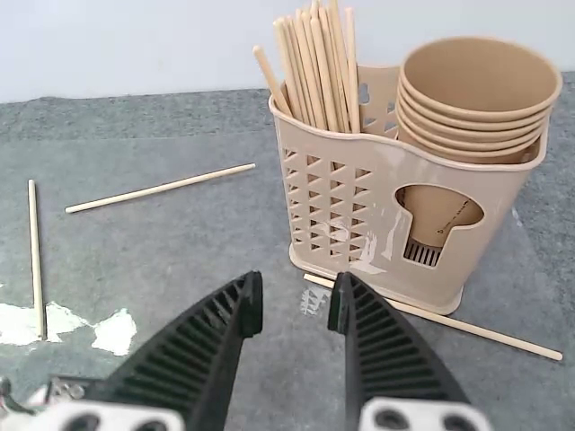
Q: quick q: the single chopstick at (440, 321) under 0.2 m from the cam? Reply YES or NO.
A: NO
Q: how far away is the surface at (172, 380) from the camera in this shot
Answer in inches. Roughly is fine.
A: ~3 in
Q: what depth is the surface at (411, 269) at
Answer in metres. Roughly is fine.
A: ~0.28 m
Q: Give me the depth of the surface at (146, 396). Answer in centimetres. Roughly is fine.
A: ~8 cm
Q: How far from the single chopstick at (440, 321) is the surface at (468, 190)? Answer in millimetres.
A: ~136 mm
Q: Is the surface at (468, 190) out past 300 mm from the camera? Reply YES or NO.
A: NO
